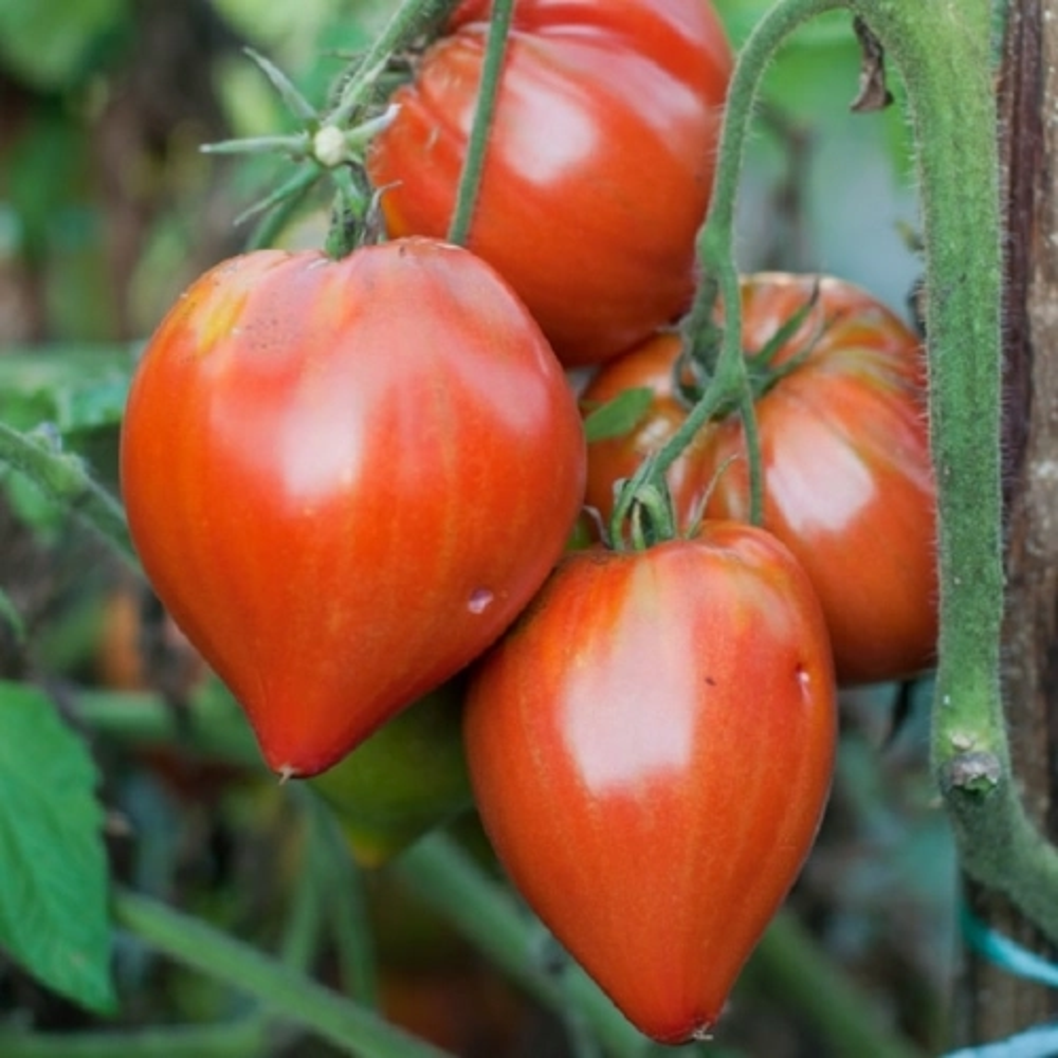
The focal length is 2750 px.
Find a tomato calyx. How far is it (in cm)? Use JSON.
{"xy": [320, 159], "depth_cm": 46.8}
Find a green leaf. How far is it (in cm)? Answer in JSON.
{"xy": [618, 415], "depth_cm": 54.4}
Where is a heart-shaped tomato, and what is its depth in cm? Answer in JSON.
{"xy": [345, 481], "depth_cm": 45.7}
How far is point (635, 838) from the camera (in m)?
0.471
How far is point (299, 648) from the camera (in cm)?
46.2
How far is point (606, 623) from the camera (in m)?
0.480
